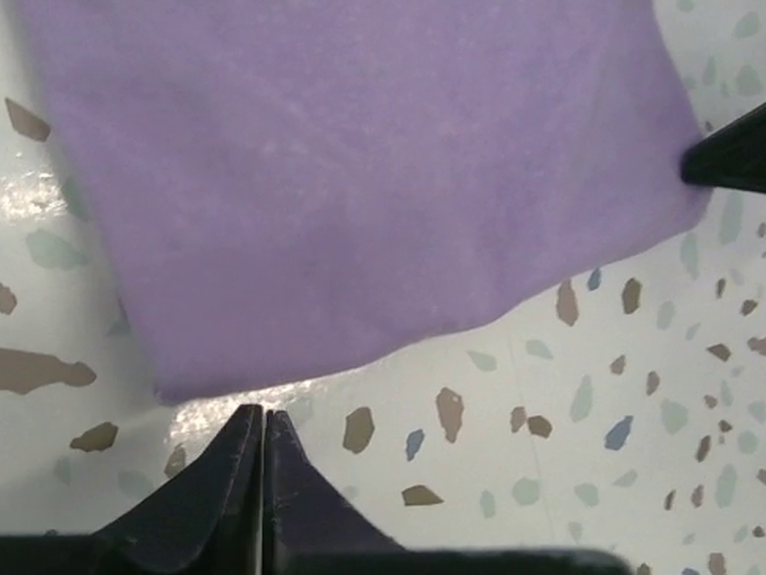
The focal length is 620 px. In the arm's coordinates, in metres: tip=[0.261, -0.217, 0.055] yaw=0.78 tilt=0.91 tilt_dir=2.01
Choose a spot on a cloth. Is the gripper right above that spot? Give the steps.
Cloth: at (345, 144)
Going straight down, the gripper lands at: (219, 402)
Offset right in the picture ≈ 0.041 m
Offset up in the picture ≈ 0.079 m
Picture right, in the arm's axes = (cos(yaw), sin(yaw)) = (cos(0.78), sin(0.78)) = (0.711, 0.703)
Picture up, in the arm's axes = (-sin(yaw), cos(yaw)) = (-0.703, 0.711)
Move = offset right · picture right + offset up · picture up = 0.041 · (0.711, 0.703) + 0.079 · (-0.703, 0.711) = (-0.026, 0.085) m
Target = tip + move = (0.261, -0.217) + (-0.026, 0.085) = (0.235, -0.132) m
Distance to move = √((-0.026)² + 0.085²) = 0.089 m
Lined up (within 0.02 m)? 0.089 ≥ 0.02, so no
